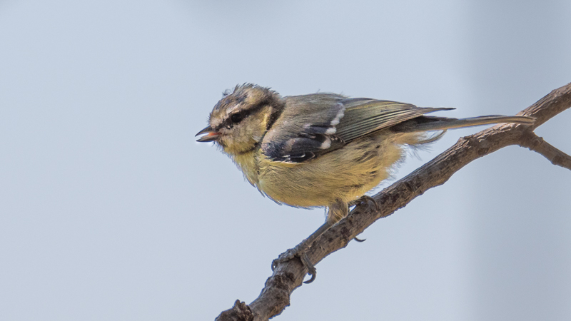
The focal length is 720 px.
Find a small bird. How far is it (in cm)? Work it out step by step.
Pixel: (322, 146)
Edges: (199, 140), (530, 123)
Size in pixels = √((530 - 199)² + (140 - 123)²) = 331 px
Real size ≈ 11.2 cm
Depth = focal length × real size / size in pixels = 720 × 11.2 / 331 = 24.4 cm
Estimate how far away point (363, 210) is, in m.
0.249
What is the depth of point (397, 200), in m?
0.253
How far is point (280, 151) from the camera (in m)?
0.240
